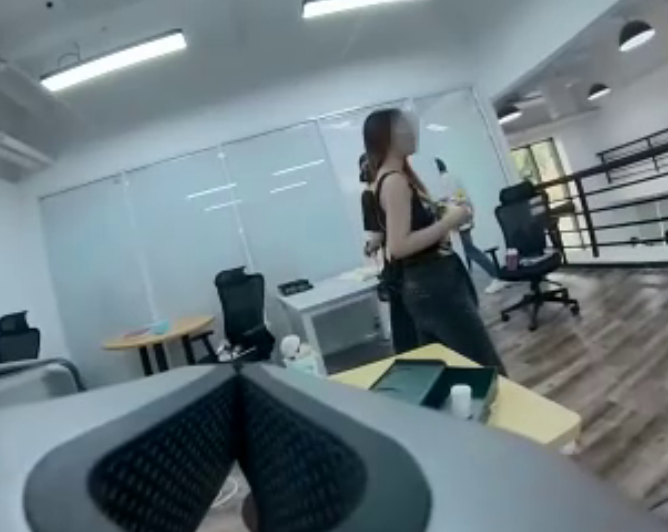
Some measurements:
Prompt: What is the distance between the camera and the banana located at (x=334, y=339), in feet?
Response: This image doesn't seem to have a banana in it.

Prompt: Give the pixel coordinates of any box.
Response: (x=424, y=382)

Prompt: Work out whether pixel (x=451, y=98) or pixel (x=509, y=200) is the more distant one.
Response: Pixel (x=451, y=98), it's more distant.

Prompt: Give the depth of pixel (x=262, y=247) relative to the camera. (in feet)
Response: Close to 10.5 ft.

